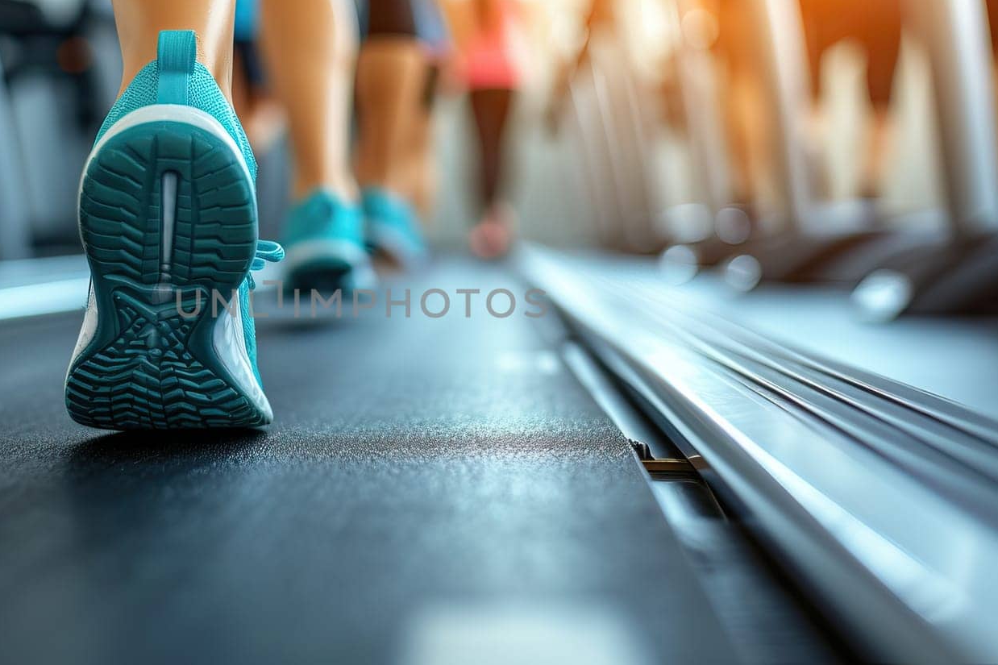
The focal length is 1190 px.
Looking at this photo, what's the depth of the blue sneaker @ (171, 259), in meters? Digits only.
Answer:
0.748
